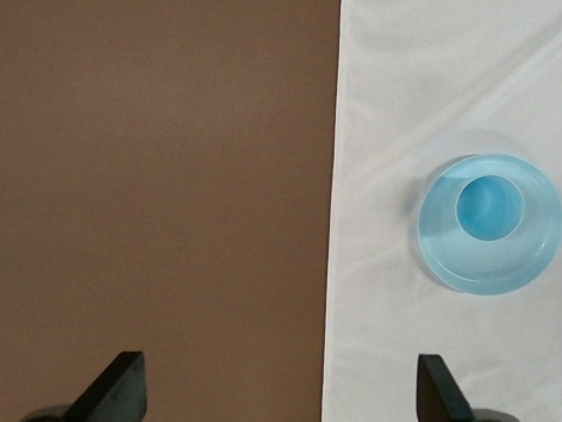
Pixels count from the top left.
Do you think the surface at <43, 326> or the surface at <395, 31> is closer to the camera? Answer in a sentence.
Of the surface at <43, 326> and the surface at <395, 31>, the camera is closer to the surface at <395, 31>.
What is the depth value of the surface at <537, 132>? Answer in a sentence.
Measured from the camera, the surface at <537, 132> is 56.8 cm away.
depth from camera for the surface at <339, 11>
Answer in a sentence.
In camera coordinates, the surface at <339, 11> has a depth of 56.9 cm.
